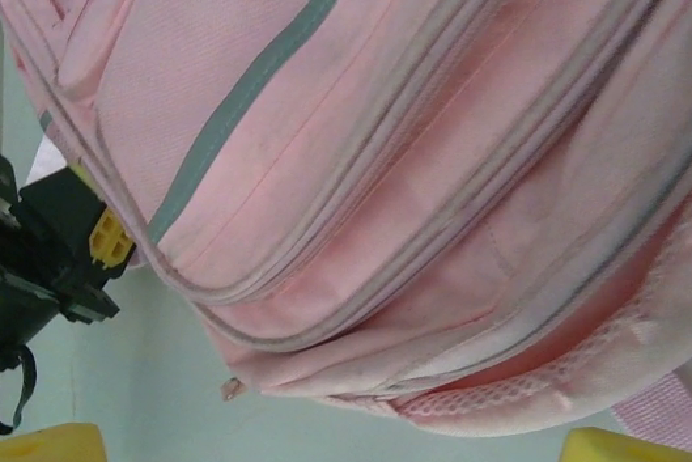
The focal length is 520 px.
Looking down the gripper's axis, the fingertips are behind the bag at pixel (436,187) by 2.3 inches.
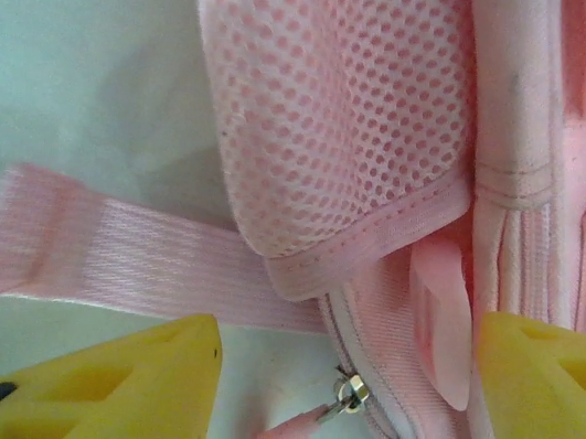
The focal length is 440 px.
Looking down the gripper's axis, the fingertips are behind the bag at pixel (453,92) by 0.7 inches.
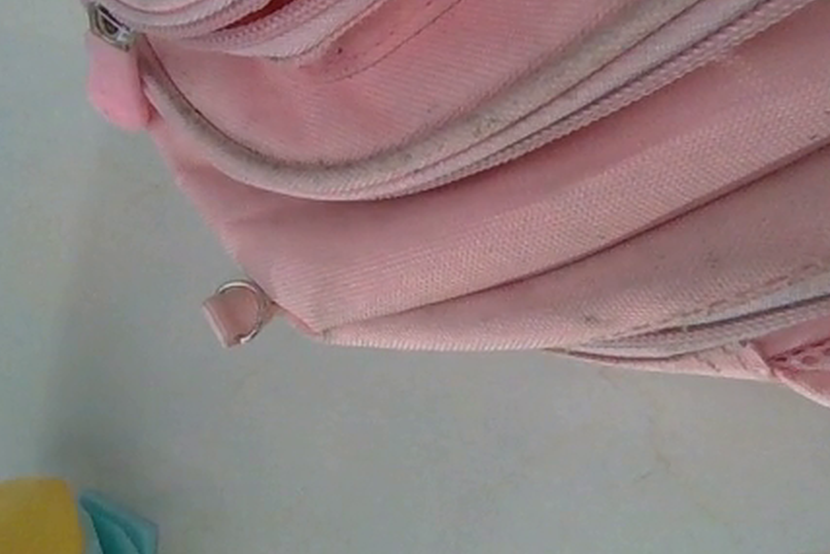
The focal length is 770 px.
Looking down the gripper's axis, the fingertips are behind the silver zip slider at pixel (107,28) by 2.8 inches.
